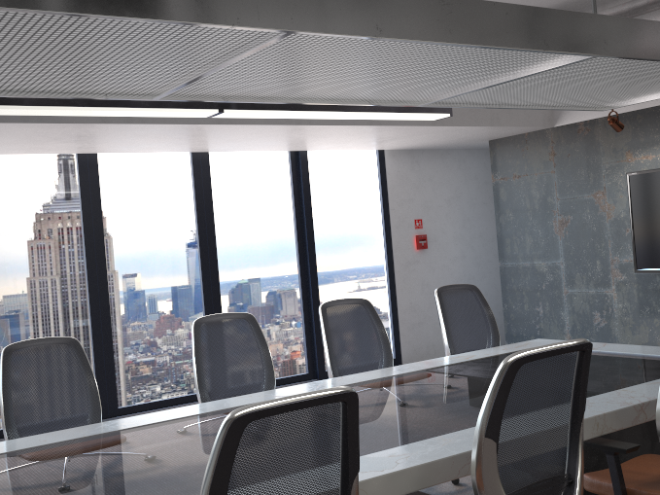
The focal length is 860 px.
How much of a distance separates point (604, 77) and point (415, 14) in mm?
1750

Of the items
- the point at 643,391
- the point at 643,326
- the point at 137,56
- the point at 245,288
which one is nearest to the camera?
the point at 137,56

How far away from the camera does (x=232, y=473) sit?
7.41ft

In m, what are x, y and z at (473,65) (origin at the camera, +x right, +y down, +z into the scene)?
(0.68, -0.86, 4.03)

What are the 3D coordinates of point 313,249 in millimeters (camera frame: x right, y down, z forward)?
(-179, 21, 9475)

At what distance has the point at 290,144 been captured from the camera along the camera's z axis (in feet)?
28.2

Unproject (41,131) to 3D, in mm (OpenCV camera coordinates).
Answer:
(-2152, -865, 6530)

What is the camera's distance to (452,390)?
4320 mm

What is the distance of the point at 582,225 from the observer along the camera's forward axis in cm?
867

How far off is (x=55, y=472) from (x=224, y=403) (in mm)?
1260

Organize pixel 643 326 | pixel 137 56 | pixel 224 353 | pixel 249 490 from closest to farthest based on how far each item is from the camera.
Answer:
pixel 249 490, pixel 137 56, pixel 224 353, pixel 643 326

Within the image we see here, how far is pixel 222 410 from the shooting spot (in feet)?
14.3

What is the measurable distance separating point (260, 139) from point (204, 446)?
4802 millimetres

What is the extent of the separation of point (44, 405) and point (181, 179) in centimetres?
458

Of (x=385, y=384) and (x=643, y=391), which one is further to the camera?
(x=385, y=384)

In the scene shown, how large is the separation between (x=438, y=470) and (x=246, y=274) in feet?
20.5

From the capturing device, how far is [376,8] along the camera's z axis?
3.24 m

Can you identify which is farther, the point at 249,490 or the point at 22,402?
the point at 22,402

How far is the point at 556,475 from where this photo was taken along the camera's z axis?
2.95m

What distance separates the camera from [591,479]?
358cm

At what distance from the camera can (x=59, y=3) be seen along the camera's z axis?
2.61 metres

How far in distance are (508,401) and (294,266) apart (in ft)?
22.1

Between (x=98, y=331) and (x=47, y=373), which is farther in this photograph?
(x=98, y=331)
